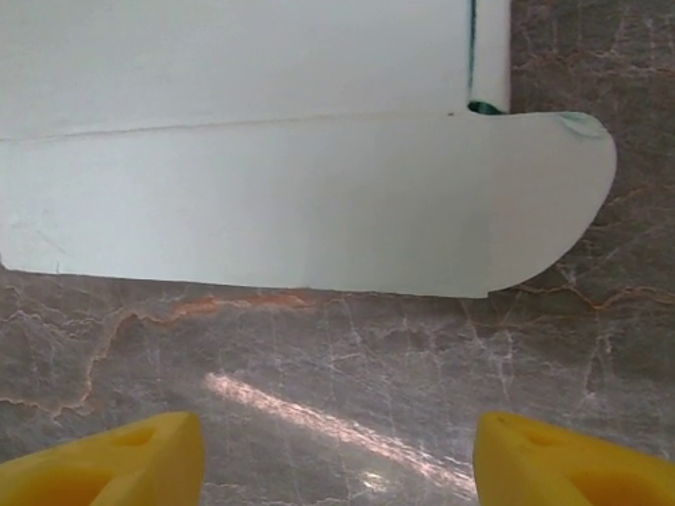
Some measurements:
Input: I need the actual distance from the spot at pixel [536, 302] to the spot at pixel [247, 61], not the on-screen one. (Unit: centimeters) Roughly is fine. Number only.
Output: 10
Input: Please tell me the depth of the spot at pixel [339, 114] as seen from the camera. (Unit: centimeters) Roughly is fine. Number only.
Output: 11
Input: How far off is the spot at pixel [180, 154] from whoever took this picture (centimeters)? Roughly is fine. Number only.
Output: 13
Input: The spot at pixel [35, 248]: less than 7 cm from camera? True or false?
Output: false
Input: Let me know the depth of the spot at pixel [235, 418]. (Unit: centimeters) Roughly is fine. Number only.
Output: 18
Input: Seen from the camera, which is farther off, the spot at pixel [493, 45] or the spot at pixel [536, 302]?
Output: spot at pixel [536, 302]
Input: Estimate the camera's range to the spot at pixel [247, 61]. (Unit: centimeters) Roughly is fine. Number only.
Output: 12
